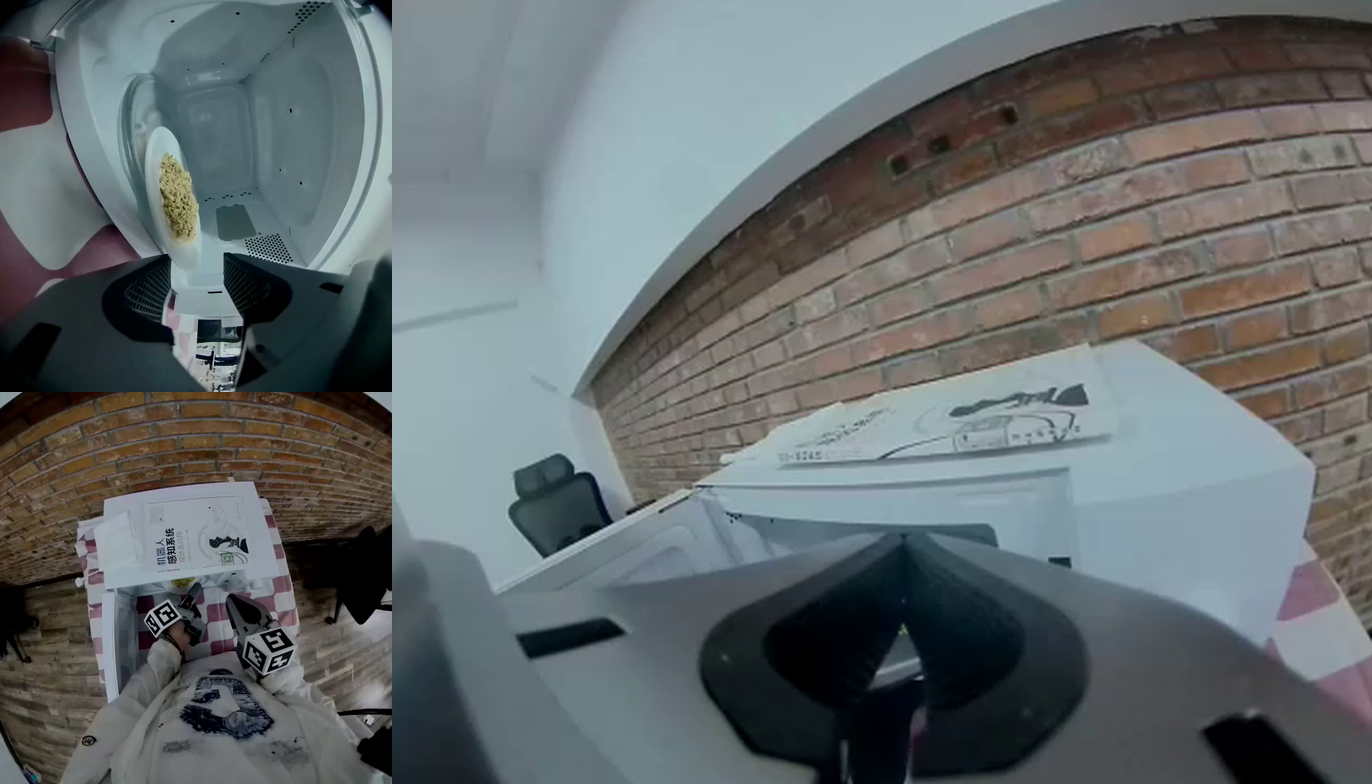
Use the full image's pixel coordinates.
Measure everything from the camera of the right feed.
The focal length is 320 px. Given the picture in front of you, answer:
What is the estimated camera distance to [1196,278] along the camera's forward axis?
0.994 ft

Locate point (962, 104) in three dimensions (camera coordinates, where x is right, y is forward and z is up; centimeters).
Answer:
(11.7, 38.8, 45.4)

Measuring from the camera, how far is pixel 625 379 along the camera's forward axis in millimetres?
1309

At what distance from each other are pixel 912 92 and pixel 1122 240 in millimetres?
370

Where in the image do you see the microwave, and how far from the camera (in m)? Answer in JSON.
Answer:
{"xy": [1188, 477], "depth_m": 0.081}

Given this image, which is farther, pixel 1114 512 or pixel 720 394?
pixel 720 394

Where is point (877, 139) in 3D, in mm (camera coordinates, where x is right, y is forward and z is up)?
(-16, 471, 443)

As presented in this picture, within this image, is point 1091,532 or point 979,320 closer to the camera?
point 1091,532

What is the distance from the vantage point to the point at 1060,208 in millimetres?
375

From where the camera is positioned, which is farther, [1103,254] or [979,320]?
[979,320]

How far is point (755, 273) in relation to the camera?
2.296 feet

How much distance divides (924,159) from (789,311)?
409 millimetres

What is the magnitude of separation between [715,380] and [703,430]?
0.750 feet

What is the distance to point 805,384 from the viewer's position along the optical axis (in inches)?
27.90

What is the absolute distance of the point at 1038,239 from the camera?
40.2cm

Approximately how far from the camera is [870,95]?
1.143 feet

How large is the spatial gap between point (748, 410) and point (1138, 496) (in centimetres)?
88.3

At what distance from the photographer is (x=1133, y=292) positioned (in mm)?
356
